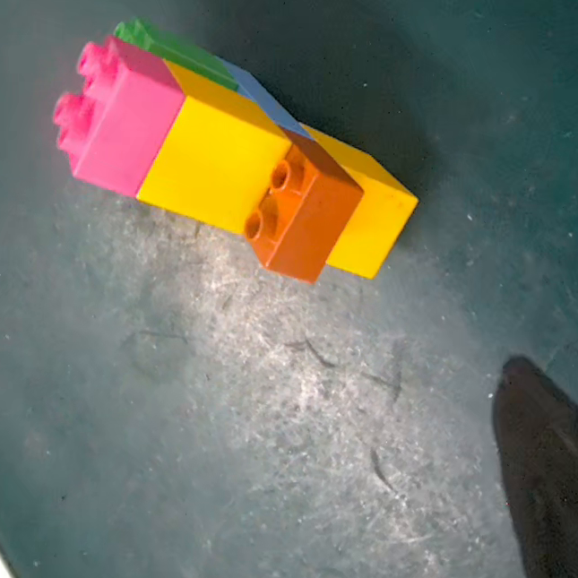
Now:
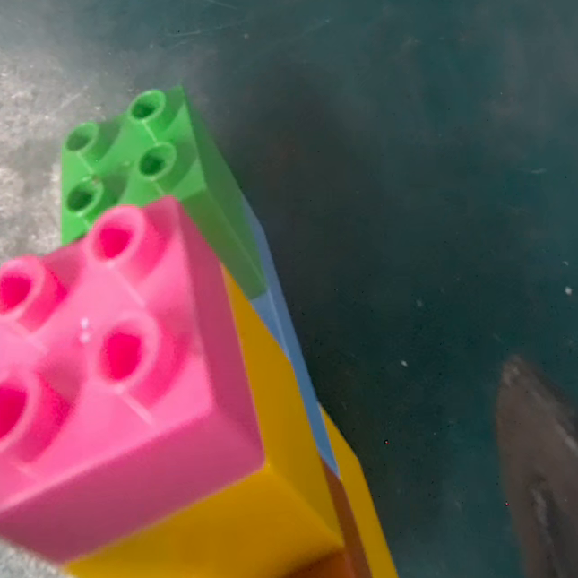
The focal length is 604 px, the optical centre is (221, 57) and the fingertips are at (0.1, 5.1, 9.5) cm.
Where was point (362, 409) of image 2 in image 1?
[357, 125]
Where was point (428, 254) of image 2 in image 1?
[346, 14]
